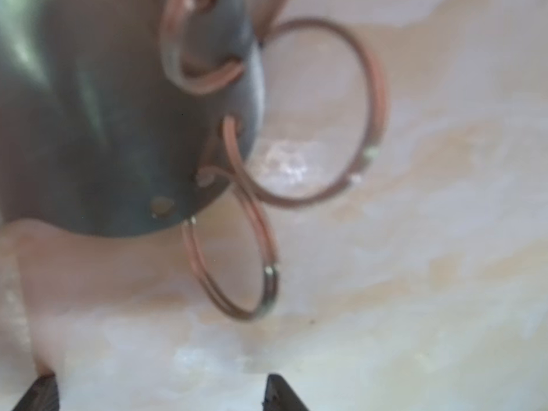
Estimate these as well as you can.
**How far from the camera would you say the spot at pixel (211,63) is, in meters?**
0.056 meters or so.

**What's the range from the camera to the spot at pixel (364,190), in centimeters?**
The spot at pixel (364,190) sits about 8.3 centimeters away.

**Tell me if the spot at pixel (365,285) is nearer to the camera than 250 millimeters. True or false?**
true

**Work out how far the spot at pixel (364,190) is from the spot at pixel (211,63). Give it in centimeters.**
They're about 4.0 centimeters apart.

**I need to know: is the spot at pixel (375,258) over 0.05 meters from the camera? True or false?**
true

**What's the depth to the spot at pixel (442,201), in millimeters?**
91 millimeters.

